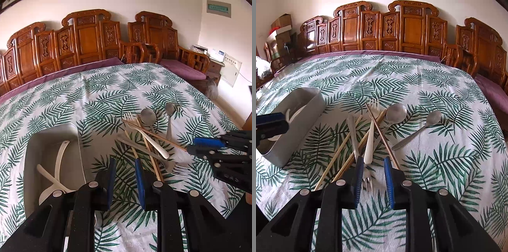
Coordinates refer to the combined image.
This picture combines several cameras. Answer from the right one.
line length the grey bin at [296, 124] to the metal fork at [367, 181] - 7 inches
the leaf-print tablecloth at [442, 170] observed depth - 7 inches
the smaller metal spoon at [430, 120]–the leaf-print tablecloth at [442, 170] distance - 5 inches
